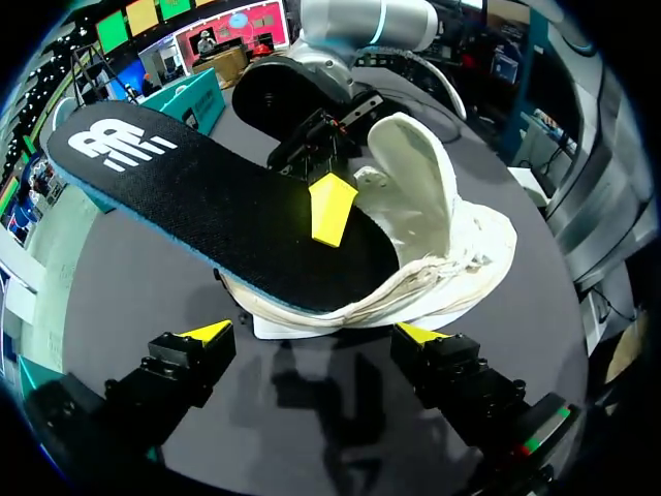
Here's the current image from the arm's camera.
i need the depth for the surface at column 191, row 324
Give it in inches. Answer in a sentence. From the lens, the surface at column 191, row 324 is about 7.7 inches away.
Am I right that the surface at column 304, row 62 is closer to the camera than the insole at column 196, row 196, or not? no
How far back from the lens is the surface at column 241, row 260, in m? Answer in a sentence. The surface at column 241, row 260 has a depth from the camera of 0.092 meters.
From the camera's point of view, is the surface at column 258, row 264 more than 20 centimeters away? no
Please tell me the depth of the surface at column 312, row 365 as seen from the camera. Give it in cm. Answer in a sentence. From the viewpoint of this photo, the surface at column 312, row 365 is 17.3 centimeters away.
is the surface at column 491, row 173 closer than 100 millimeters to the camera no
